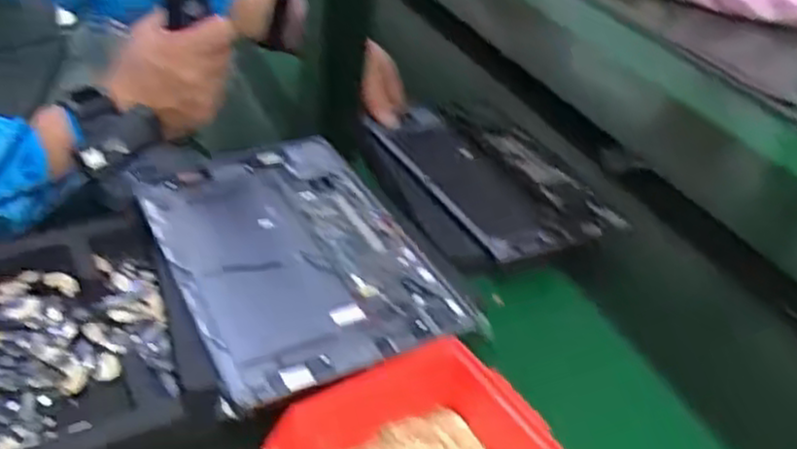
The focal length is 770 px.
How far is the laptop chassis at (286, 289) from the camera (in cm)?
58.3
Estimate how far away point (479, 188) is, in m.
0.780
